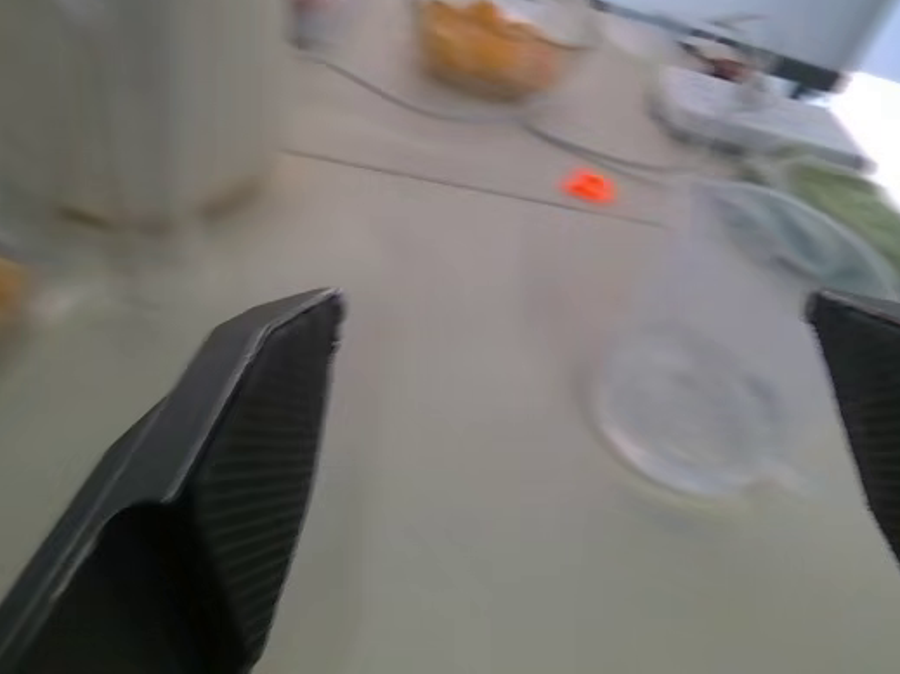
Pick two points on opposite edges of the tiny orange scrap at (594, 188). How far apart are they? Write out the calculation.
Physical span ~ 3.5 cm
Edge pixels: (567, 179), (615, 195)
Span in pixels = sqrt((615 - 567)**2 + (195 - 179)**2) = 51 px
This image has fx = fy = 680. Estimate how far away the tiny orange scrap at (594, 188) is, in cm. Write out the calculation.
Depth = focal length * physical span / span in pixels = 680 * 3.5 / 51 = 46.7 cm
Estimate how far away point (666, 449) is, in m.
0.32
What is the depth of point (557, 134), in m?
0.50
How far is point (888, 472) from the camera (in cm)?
7.8
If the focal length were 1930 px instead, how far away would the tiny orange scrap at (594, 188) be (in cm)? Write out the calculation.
Depth = focal length * physical span / span in pixels = 1930 * 3.5 / 51 = 132.5 cm
